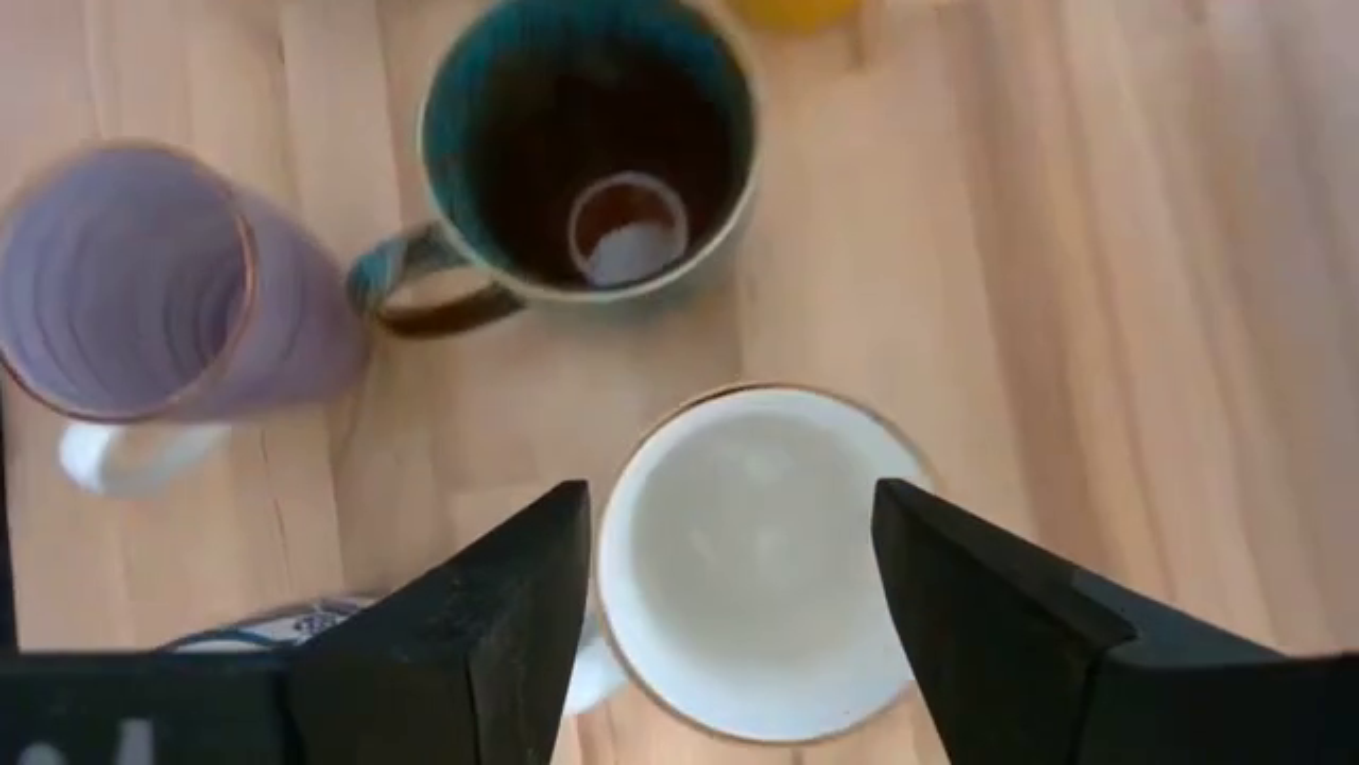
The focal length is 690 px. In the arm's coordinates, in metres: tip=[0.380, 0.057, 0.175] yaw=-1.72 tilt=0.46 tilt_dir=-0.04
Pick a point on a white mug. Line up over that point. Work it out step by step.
White mug: at (742, 557)
Going straight down, the gripper lands at: (730, 484)
Error right in the picture ≈ 0.003 m
Error up in the picture ≈ -0.019 m
Picture right, in the arm's axes = (cos(yaw), sin(yaw)) = (cos(-1.72), sin(-1.72)) = (-0.149, -0.989)
Picture up, in the arm's axes = (-sin(yaw), cos(yaw)) = (0.989, -0.149)
Move = error right · picture right + error up · picture up = 0.003 · (-0.149, -0.989) + (-0.019) · (0.989, -0.149) = (-0.019, 0.000) m
Goal = tip + move = (0.380, 0.057) + (-0.019, 0.000) = (0.361, 0.057) m
Length of the move = √((-0.019)² + 0.000²) = 0.019 m
Lined up to begin with (within 0.02 m)? 0.019 < 0.02, so yes
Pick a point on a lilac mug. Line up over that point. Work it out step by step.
Lilac mug: at (147, 287)
Going straight down, the gripper lands at: (730, 484)
Error right in the picture ≈ -0.212 m
Error up in the picture ≈ 0.068 m
Picture right, in the arm's axes = (cos(yaw), sin(yaw)) = (cos(-1.72), sin(-1.72)) = (-0.149, -0.989)
Picture up, in the arm's axes = (-sin(yaw), cos(yaw)) = (0.989, -0.149)
Move = error right · picture right + error up · picture up = -0.212 · (-0.149, -0.989) + 0.068 · (0.989, -0.149) = (0.099, 0.200) m
Goal = tip + move = (0.380, 0.057) + (0.099, 0.200) = (0.479, 0.257) m
Length of the move = √(0.099² + 0.200²) = 0.223 m
Lined up to begin with (within 0.02 m)? 0.223 ≥ 0.02, so no
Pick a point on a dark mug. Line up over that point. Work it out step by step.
Dark mug: at (591, 173)
Going straight down, the gripper lands at: (730, 484)
Error right in the picture ≈ -0.054 m
Error up in the picture ≈ 0.122 m
Picture right, in the arm's axes = (cos(yaw), sin(yaw)) = (cos(-1.72), sin(-1.72)) = (-0.149, -0.989)
Picture up, in the arm's axes = (-sin(yaw), cos(yaw)) = (0.989, -0.149)
Move = error right · picture right + error up · picture up = -0.054 · (-0.149, -0.989) + 0.122 · (0.989, -0.149) = (0.129, 0.035) m
Goal = tip + move = (0.380, 0.057) + (0.129, 0.035) = (0.509, 0.092) m
Length of the move = √(0.129² + 0.035²) = 0.134 m
Lined up to begin with (within 0.02 m)? 0.134 ≥ 0.02, so no
